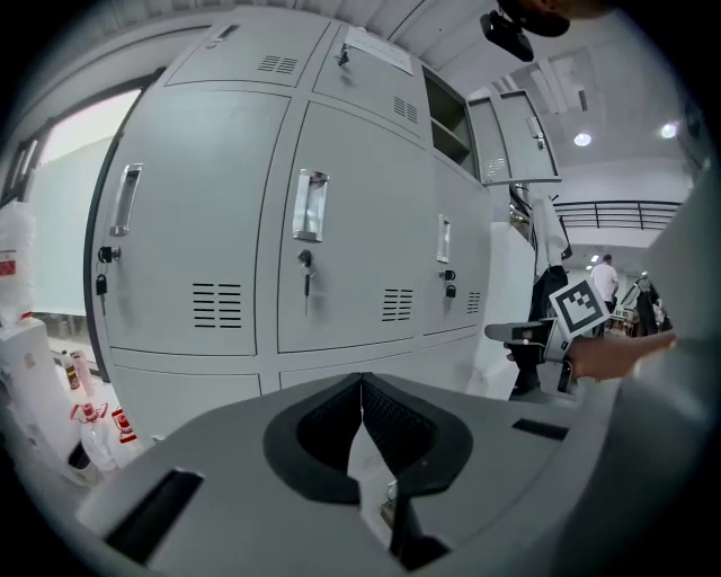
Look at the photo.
* **camera depth of pixel x=379, y=281 (centimeters):** 29
* **camera depth of pixel x=397, y=286 (centimeters):** 31
* **camera depth of pixel x=397, y=161 (centimeters):** 28
* **camera depth of pixel x=355, y=290 (centimeters):** 27
* **camera depth of pixel x=429, y=374 (centimeters):** 39
* **camera depth of pixel x=420, y=211 (centimeters):** 32
